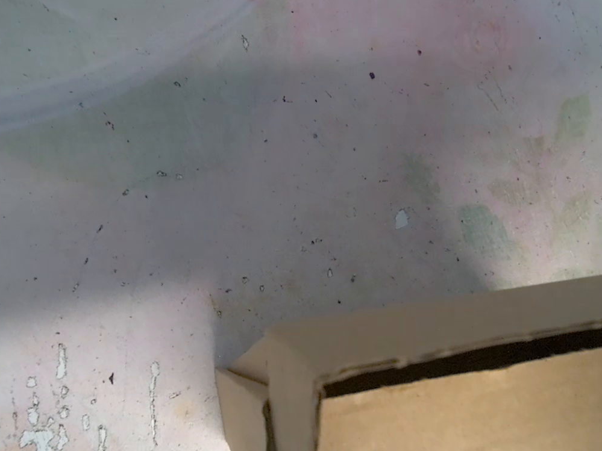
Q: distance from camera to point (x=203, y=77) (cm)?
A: In camera coordinates, point (x=203, y=77) has a depth of 25.3 cm.
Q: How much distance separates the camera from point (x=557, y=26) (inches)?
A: Point (x=557, y=26) lies at roughly 13.4 in from the camera.
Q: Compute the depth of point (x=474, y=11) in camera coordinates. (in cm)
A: Point (x=474, y=11) appears at a camera distance of 32.0 cm.
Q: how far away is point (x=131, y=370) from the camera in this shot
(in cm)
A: Point (x=131, y=370) appears at a camera distance of 21.0 cm.
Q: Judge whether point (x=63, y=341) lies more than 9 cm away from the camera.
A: yes
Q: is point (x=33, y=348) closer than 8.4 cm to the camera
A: no
